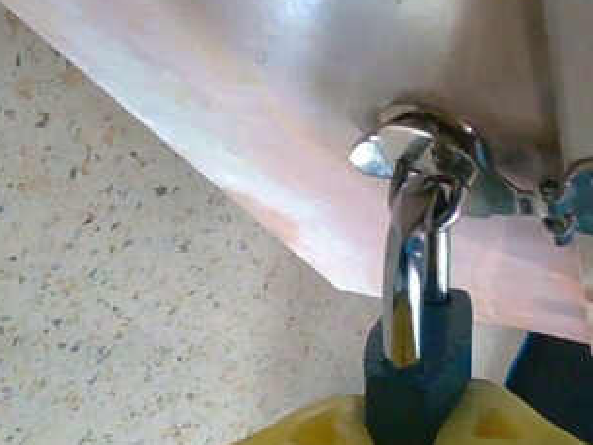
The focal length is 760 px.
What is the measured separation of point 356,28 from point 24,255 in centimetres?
13.3

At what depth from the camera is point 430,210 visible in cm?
7.6

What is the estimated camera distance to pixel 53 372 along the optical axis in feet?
0.686

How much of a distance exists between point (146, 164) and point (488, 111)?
5.48 inches

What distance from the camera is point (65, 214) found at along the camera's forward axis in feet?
0.616

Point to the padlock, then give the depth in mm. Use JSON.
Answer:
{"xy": [417, 374], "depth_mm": 78}

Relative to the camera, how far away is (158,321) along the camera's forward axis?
9.26 inches

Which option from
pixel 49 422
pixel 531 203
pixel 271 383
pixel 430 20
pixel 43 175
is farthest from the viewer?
pixel 271 383

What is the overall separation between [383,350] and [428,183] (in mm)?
18

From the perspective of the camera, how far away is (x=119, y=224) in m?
0.204

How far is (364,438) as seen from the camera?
0.080 meters

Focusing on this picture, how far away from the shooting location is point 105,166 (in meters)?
0.191

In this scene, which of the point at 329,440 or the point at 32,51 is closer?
the point at 329,440

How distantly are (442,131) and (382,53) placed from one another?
0.035ft

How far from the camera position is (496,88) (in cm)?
7.0

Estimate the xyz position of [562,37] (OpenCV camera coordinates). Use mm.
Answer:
(21, -15, 58)

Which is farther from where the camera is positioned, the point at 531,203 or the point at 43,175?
the point at 43,175

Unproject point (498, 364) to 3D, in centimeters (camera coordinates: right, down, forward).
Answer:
(17.2, 12.0, 63.9)
